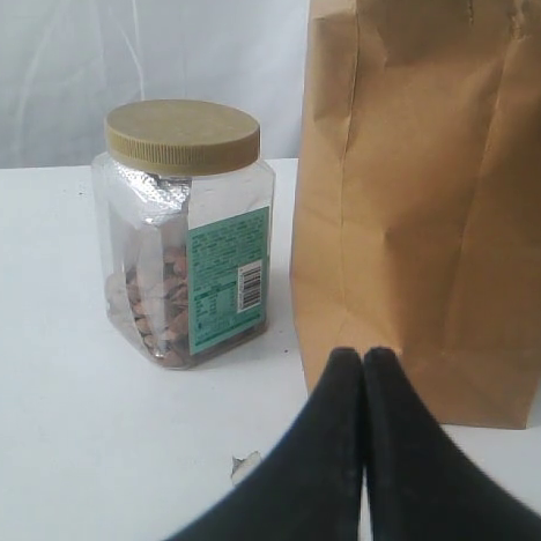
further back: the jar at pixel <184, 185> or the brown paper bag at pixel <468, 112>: the jar
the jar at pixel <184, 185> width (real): 4.5 inches
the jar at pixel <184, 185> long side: 7.2 inches
